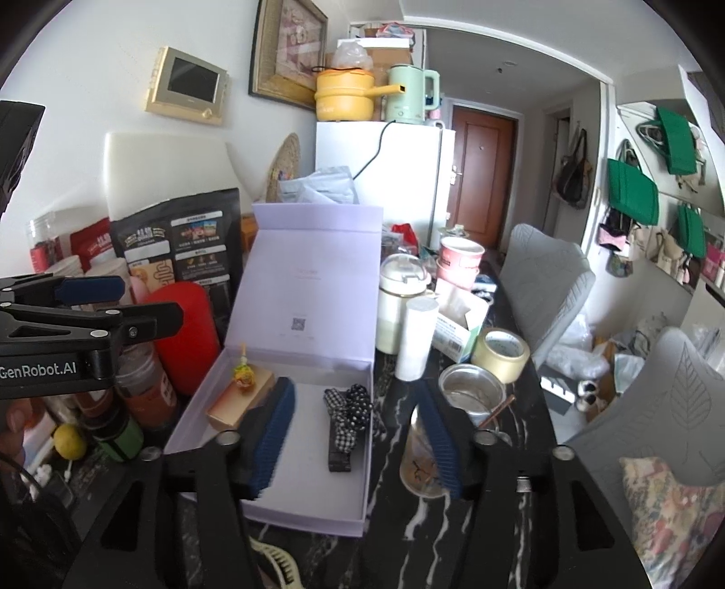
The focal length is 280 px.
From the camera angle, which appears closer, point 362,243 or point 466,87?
point 362,243

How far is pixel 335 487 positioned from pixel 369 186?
927mm

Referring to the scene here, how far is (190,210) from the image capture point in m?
0.356

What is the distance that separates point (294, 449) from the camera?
12.13 inches

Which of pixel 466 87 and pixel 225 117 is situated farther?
pixel 466 87

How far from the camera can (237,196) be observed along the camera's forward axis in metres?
0.377

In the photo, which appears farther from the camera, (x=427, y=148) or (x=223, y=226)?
(x=427, y=148)

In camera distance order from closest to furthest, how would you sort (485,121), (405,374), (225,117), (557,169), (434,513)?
1. (434,513)
2. (405,374)
3. (225,117)
4. (557,169)
5. (485,121)

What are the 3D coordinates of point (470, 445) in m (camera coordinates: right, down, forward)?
(0.037, 0.044, 0.077)

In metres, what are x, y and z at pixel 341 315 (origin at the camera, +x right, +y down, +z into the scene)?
(-0.021, 0.009, 0.400)

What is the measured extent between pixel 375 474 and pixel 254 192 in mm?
788

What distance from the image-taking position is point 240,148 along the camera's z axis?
2.064ft

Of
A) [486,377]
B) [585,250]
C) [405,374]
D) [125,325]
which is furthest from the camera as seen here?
[585,250]

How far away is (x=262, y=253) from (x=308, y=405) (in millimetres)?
259

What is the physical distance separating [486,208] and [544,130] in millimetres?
1450

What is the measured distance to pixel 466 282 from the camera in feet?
1.597

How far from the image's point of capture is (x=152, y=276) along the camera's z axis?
1.178 feet

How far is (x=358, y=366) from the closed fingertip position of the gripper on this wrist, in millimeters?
254

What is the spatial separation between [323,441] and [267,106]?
908 mm

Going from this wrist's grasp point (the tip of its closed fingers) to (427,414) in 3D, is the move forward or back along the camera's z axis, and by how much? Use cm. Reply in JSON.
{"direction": "back", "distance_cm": 2.5}

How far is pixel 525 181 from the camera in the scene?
8.575 feet

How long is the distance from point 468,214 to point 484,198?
1.048 feet

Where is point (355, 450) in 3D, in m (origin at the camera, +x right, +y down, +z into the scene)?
(0.000, 0.171, 0.308)

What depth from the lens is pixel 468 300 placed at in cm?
44.6

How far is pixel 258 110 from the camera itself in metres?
0.639

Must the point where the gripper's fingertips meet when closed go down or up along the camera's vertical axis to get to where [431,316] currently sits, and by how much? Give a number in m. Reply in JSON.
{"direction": "up", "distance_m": 0.027}

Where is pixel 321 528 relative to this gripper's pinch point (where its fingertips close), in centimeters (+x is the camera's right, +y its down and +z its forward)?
(-3.5, 17.8, 8.2)
